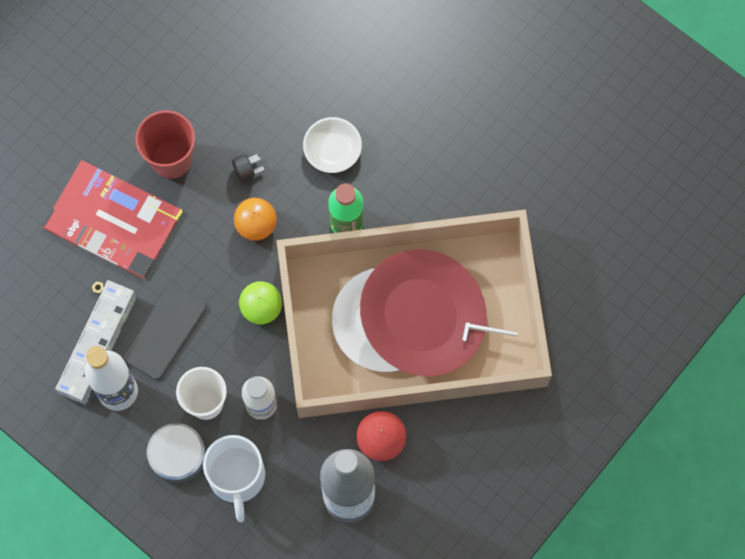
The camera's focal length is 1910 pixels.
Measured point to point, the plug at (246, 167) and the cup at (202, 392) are 36 centimetres apart.
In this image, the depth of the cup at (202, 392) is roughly 289 centimetres.
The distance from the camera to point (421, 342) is 289 centimetres.
